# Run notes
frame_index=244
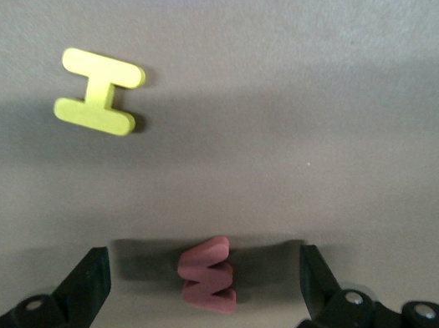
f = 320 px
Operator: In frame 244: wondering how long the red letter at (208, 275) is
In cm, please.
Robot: 3.2
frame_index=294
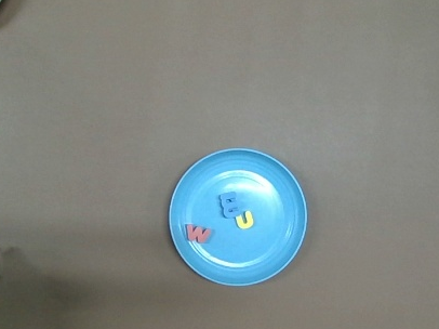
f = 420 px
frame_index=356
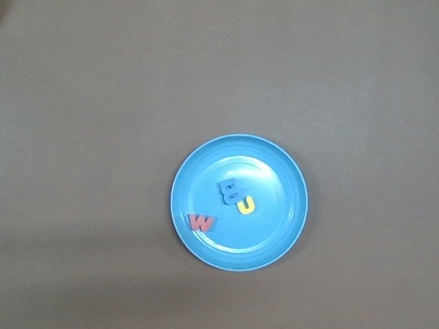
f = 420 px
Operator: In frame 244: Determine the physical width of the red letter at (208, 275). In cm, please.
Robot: 2.2
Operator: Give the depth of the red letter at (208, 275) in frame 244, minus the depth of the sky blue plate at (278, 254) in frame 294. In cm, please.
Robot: -47.5
